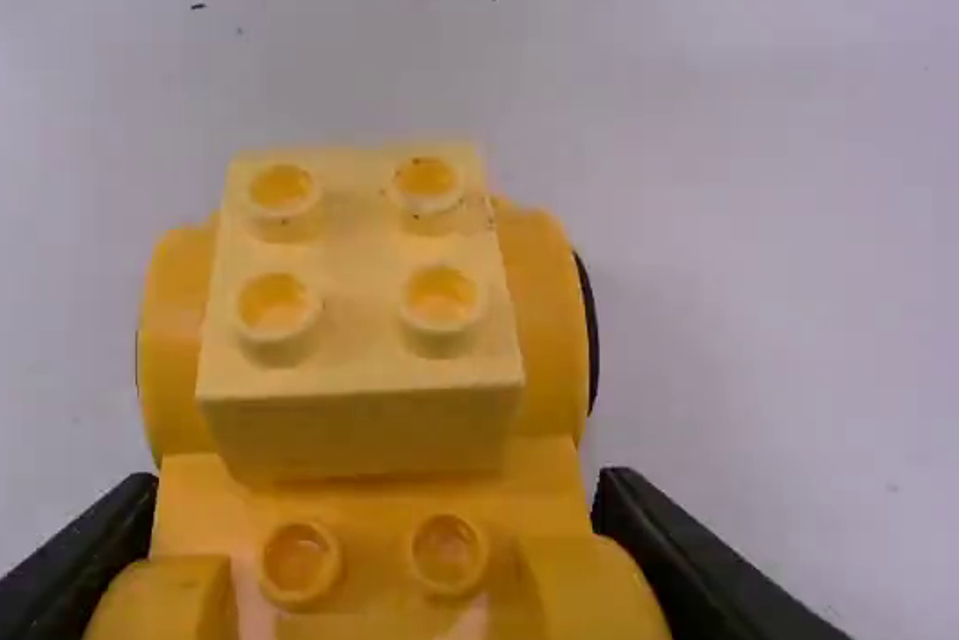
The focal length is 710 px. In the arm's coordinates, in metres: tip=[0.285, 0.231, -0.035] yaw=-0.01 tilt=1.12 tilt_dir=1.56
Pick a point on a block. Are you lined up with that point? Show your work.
Block: at (360, 353)
Where the gripper would land if lowered vertically: (390, 512)
Error right in the image ~ -0.002 m
Error up in the image ~ 0.004 m
Image right, in the arm's axes = (cos(yaw), sin(yaw)) = (cos(-0.01), sin(-0.01)) = (1.000, -0.010)
Image up, in the arm's axes = (-sin(yaw), cos(yaw)) = (0.010, 1.000)
Move = error right * image right + error up * image up = -0.002 * (1.000, -0.010) + 0.004 * (0.010, 1.000) = (-0.002, 0.004) m
Target = tip + move = (0.285, 0.231) + (-0.002, 0.004) = (0.283, 0.235) m
Distance to move = sqrt((-0.002)**2 + 0.004**2) = 0.004 m
Lined up (within 0.02 m)? 0.004 < 0.02, so yes
